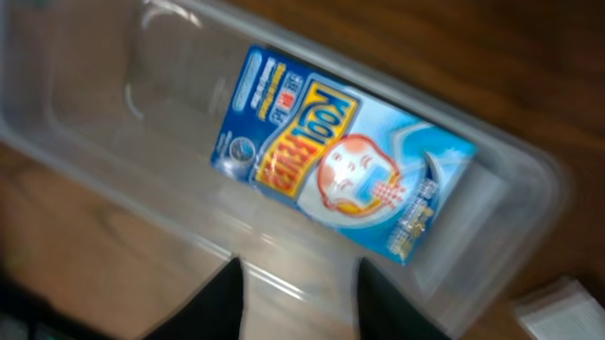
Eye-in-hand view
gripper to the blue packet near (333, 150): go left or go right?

right

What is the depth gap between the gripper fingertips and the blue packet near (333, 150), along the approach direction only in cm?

13

